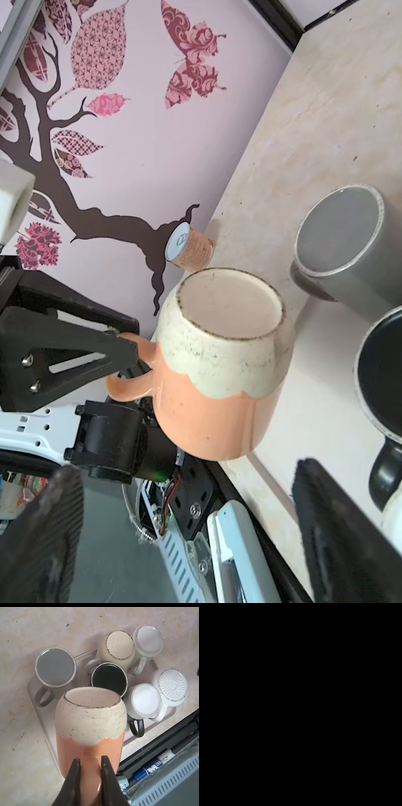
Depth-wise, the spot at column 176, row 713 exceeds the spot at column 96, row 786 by 306 mm.
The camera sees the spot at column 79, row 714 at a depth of 102 mm.
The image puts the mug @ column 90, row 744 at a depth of 104 mm.
